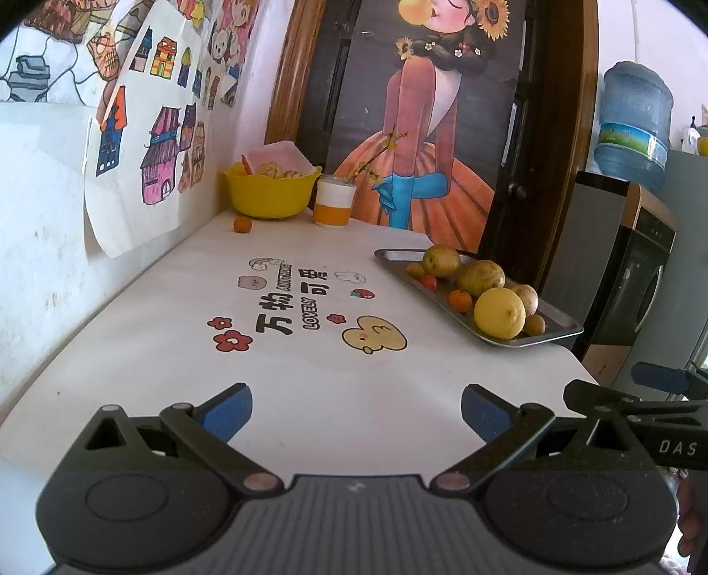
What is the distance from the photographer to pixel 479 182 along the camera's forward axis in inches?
40.26

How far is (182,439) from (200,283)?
0.287 meters

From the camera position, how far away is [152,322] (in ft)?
0.767

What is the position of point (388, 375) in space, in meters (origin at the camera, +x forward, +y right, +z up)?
(0.242, 0.024, -0.051)

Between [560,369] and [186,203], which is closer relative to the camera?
[560,369]

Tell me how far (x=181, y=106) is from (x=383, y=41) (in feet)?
2.673

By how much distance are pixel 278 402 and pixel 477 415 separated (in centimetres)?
12.1

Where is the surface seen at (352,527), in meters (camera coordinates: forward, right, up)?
(0.047, -0.001, -0.037)

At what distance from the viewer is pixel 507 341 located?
30.2 cm

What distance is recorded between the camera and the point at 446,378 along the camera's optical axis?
253mm

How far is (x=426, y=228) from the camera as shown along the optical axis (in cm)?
107.2

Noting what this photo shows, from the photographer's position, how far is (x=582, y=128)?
747 millimetres

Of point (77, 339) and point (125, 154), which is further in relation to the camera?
point (125, 154)

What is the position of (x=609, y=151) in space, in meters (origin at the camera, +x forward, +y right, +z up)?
(0.678, 0.756, 0.468)

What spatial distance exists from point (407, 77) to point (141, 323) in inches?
39.60

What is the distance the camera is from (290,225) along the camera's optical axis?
630mm

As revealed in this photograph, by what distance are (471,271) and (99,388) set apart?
424mm

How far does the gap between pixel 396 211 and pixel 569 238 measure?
0.567 m

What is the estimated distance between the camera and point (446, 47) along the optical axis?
2.594 feet

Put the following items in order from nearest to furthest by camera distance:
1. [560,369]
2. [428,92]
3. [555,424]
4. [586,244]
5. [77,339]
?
1. [555,424]
2. [77,339]
3. [560,369]
4. [586,244]
5. [428,92]

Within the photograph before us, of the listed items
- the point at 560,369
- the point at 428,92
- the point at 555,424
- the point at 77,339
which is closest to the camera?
the point at 555,424

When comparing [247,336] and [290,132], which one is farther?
[290,132]

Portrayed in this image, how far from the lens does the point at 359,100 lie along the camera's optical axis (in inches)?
33.64
